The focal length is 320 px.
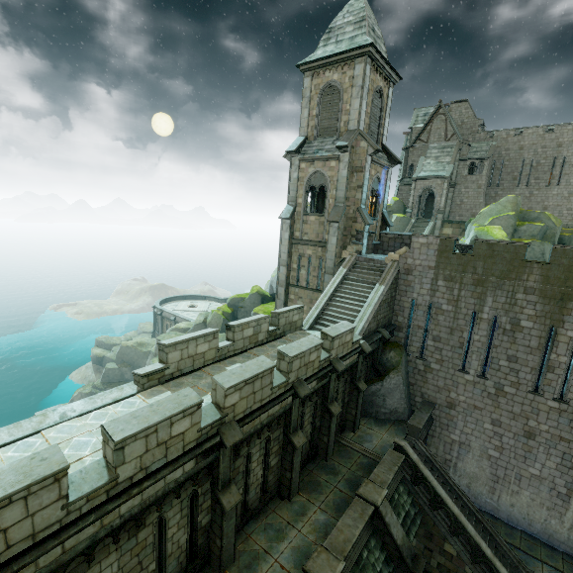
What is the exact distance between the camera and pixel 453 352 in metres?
18.4

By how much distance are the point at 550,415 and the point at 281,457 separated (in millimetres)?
13727

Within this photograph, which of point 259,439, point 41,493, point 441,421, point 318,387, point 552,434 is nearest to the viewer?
point 41,493

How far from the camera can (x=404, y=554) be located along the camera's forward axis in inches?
442

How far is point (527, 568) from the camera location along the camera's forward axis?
48.1ft

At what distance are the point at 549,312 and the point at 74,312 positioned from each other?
90.7 metres

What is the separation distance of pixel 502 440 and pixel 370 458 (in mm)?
7785

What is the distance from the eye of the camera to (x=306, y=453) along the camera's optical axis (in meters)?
13.9

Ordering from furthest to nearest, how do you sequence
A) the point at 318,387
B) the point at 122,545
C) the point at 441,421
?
the point at 441,421, the point at 318,387, the point at 122,545

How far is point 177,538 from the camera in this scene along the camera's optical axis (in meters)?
8.51

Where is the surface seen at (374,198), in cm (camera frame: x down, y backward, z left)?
(-710, -2587, -707)

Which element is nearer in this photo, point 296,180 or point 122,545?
point 122,545

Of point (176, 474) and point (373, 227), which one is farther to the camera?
point (373, 227)

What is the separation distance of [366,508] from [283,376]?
5.70m

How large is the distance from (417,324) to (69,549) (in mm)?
18290

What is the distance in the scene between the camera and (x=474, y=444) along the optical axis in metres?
17.9

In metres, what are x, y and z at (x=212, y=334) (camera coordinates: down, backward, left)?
(1.93, -12.49, 2.97)

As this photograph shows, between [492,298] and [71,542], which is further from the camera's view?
[492,298]

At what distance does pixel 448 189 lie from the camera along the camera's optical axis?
4432 centimetres

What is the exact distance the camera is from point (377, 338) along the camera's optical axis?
17.6 meters

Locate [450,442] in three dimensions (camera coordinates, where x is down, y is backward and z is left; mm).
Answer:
(9026, -18554, -9446)

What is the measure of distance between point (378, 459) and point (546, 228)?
111 ft

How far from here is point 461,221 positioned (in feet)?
140
